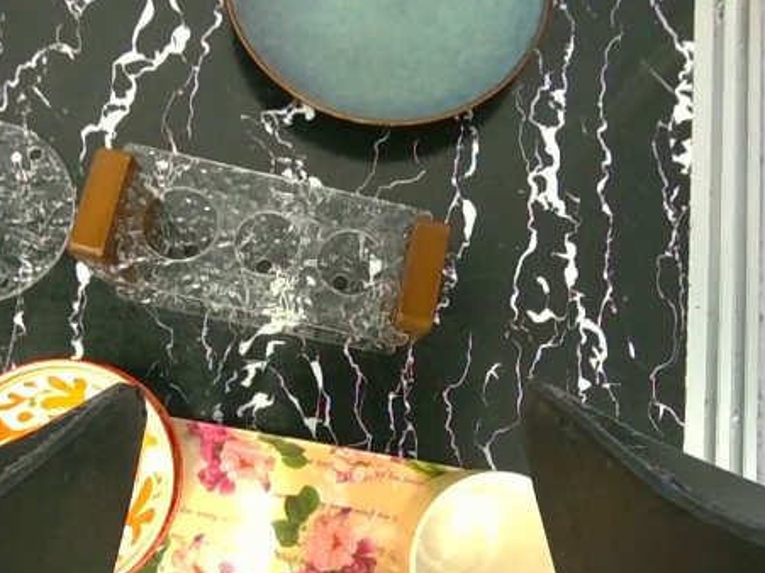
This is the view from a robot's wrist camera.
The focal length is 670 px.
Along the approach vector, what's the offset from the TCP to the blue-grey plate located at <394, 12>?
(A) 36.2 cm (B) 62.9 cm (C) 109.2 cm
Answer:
(A)
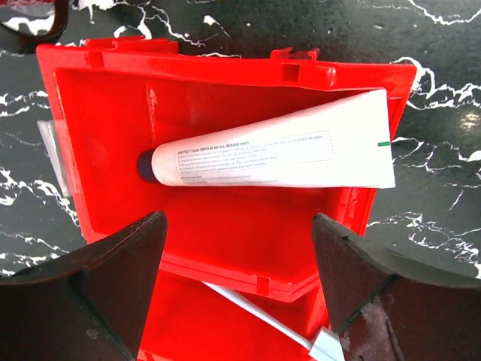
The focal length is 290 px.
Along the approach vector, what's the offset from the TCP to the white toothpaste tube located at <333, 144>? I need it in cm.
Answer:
2.8 cm
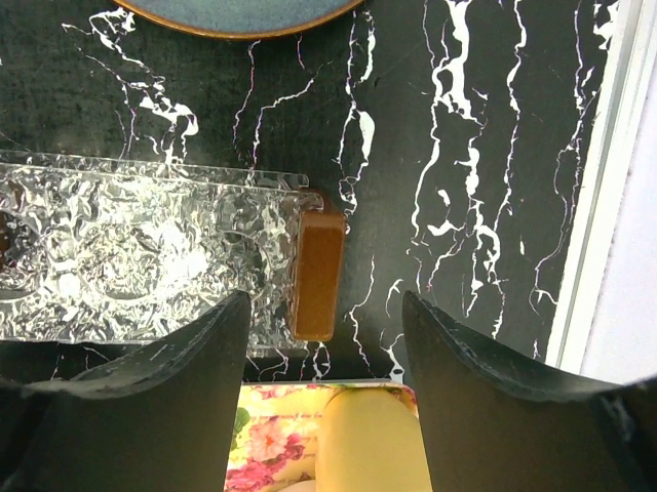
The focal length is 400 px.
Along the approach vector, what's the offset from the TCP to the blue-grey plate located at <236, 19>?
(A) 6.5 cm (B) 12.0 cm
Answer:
(B)
